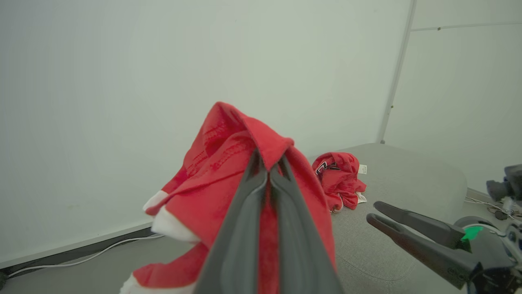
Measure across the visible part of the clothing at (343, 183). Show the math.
Physical size: about 15.6 cm
Edges: (330, 152), (354, 208)
Size in pixels = sqrt((354 - 330)^2 + (208 - 152)^2) = 61 px
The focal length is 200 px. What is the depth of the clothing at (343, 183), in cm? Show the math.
Distance = focal length * physical size / size in pixels = 200 * 15.6 / 61 = 51.1 cm
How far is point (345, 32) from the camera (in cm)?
108.2
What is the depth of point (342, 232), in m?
0.45
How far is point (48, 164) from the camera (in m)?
0.54
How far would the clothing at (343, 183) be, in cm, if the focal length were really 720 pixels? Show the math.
Distance = focal length * physical size / size in pixels = 720 * 15.6 / 61 = 184.1 cm
